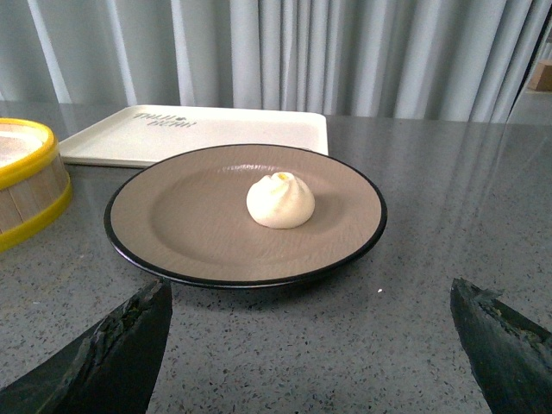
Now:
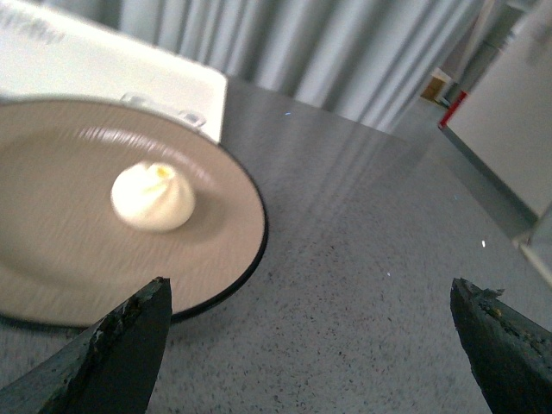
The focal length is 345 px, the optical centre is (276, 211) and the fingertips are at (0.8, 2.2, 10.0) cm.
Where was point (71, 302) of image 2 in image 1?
[229, 272]
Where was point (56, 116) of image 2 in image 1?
[200, 163]
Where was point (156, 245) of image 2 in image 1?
[288, 237]
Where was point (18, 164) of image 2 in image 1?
[179, 199]
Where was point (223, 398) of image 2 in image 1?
[372, 360]
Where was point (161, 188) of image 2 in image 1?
[284, 188]
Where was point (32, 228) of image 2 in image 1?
[195, 235]
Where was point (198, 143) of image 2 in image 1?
[309, 157]
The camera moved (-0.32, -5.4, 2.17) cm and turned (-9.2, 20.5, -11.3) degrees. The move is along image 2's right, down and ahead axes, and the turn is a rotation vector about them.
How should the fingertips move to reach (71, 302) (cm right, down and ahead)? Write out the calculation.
Match in image 1: (229, 272)
Lens distortion: small
Without the rotation = (229, 272) rotated by (9.2, -20.5, 11.3) degrees = (86, 195)
Disparity in y = 195 - 302 = -107 px
Pixels from centre = 195 - 211 = -16 px
Depth = (focal length * move down - pixels from centre * move ahead) / disparity = (345 * (-5.4) - (-16) * 2.17) / (-107) = (-1863 - (-34.72)) / (-107) = -1828.28 / (-107) = 17.1 cm
Right of the camera: about -10.3 cm
Down from the camera: about 4.6 cm
From the fingertips = (right, down, depth) - fingertips = (-10.3, 4.6, 17.1) - (0.8, 2.2, 10.0) = (-11.1, 2.4, 7.1) cm
Between the fingers? no
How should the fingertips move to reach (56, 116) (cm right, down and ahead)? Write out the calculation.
Match in image 1: (200, 163)
Lens distortion: small
Without the rotation = (200, 163) rotated by (9.2, -20.5, 11.3) degrees = (67, 61)
Disparity in y = 61 - 116 = -55 px
Pixels from centre = 61 - 211 = -150 px
Depth = (focal length * move down - pixels from centre * move ahead) / disparity = (345 * (-5.4) - (-150) * 2.17) / (-55) = (-1863 - (-325.5)) / (-55) = -1537.5 / (-55) = 28.0 cm
Right of the camera: about -18.1 cm
Down from the camera: about -7.8 cm
From the fingertips = (right, down, depth) - fingertips = (-18.1, -7.8, 28.0) - (0.8, 2.2, 10.0) = (-18.9, -10.0, 18.0) cm
Between the fingers? no
